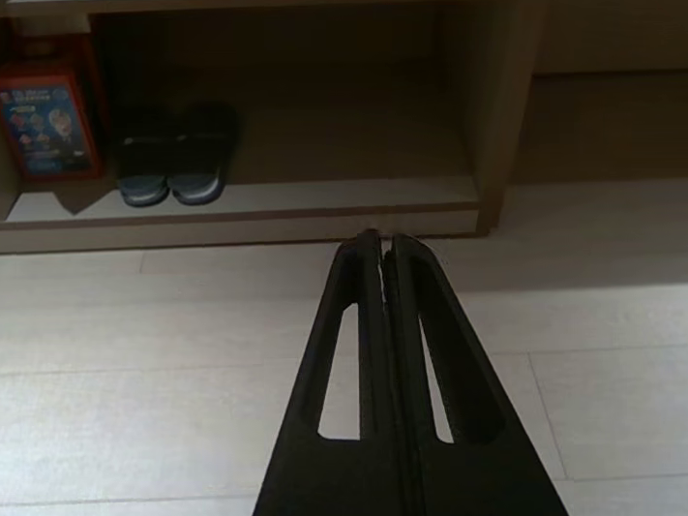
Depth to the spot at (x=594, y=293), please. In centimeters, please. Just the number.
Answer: 100.2
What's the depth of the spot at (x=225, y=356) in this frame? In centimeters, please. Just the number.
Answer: 91.5
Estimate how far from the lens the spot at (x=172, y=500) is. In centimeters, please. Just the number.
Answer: 75.8
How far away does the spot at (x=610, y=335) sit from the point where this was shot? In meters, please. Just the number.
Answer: 0.942
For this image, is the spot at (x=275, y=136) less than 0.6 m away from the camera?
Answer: No
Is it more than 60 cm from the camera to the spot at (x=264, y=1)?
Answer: Yes
